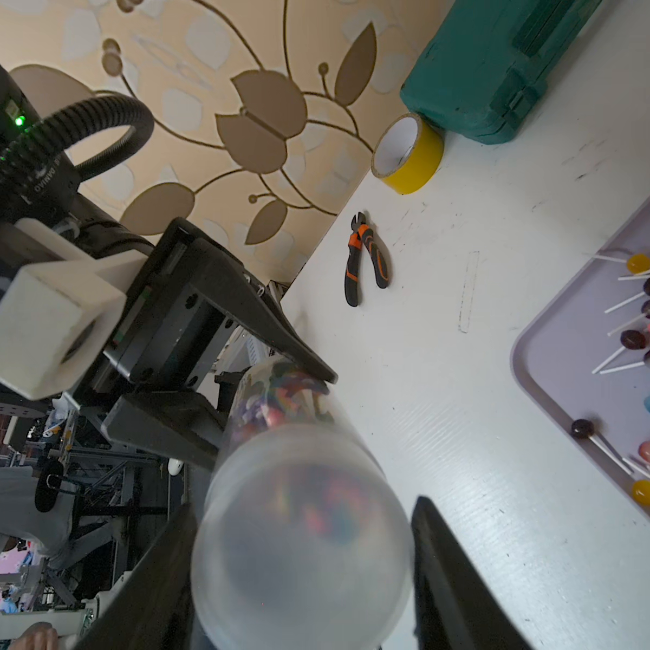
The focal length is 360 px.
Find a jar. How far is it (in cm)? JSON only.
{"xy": [301, 539], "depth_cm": 8.9}
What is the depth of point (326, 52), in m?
0.564
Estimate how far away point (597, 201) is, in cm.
31.5
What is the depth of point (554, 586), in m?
0.274
